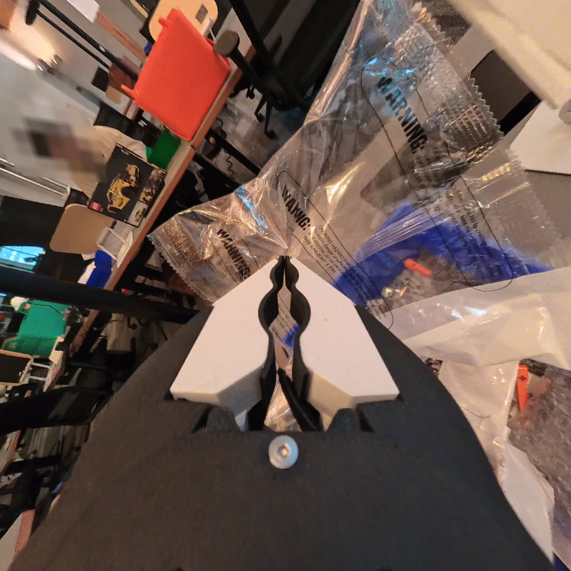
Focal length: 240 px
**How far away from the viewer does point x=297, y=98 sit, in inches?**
39.7

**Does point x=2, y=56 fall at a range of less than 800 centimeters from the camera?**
yes

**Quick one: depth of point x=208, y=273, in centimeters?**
16.6

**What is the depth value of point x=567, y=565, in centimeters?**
17.4

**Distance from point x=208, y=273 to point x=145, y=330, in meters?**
2.994

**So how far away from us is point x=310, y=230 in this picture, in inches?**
5.9

